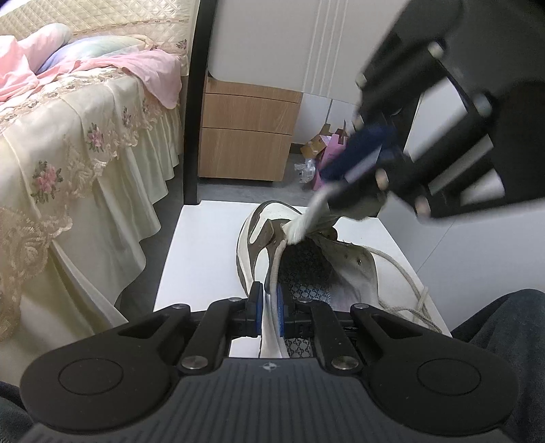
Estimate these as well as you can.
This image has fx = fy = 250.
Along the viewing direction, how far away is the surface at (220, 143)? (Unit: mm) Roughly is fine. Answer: 1000 millimeters.
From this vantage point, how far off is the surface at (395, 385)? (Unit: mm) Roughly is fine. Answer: 47 millimeters.
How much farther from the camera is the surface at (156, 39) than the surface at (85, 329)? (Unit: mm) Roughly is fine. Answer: 562 millimeters.
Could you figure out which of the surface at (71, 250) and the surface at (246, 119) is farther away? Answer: The surface at (246, 119).
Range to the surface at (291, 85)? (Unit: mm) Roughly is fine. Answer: 305 millimeters.
